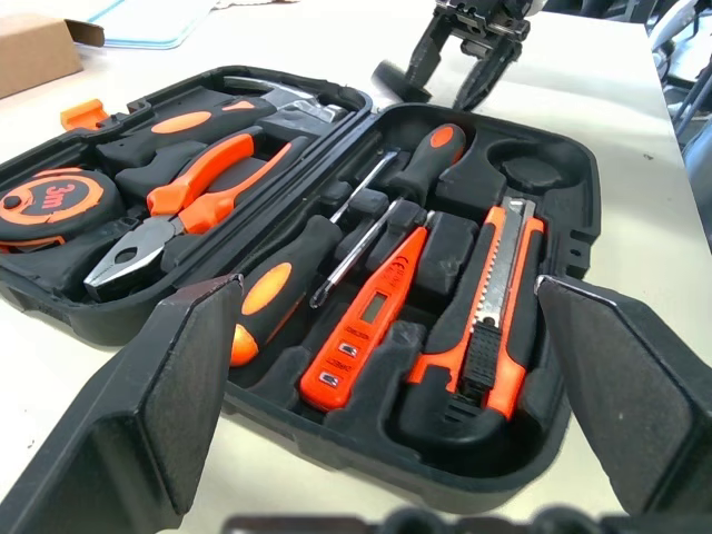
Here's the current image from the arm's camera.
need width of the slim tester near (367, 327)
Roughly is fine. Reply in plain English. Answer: The width across the slim tester near (367, 327) works out to 2cm.
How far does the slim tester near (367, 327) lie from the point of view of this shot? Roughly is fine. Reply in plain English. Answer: Along the camera's viewing axis, the slim tester near (367, 327) is 17cm out.
